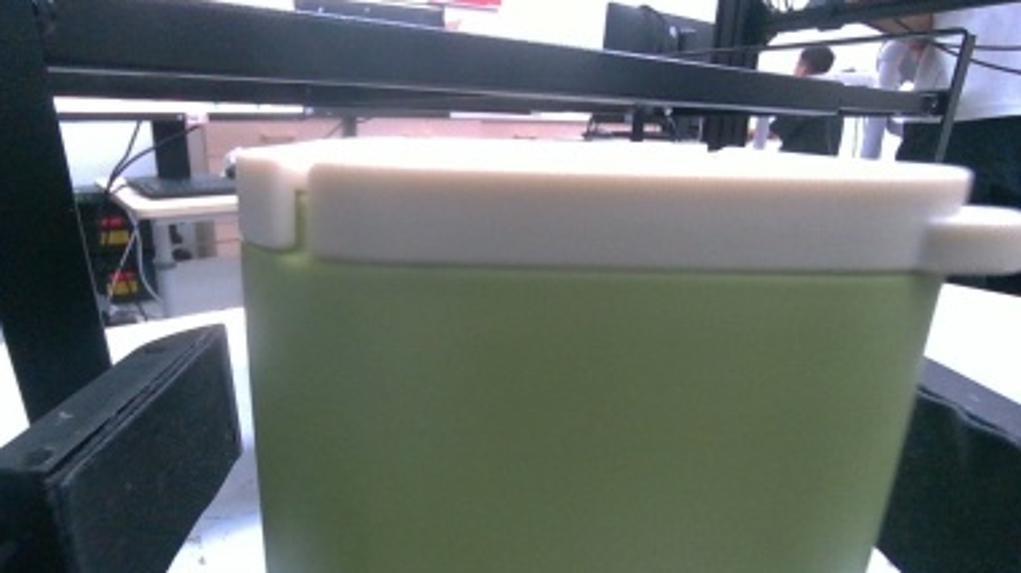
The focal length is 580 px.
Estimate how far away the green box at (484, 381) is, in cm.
4.2
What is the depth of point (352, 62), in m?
0.126
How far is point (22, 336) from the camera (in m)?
0.101
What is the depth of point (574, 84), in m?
0.167
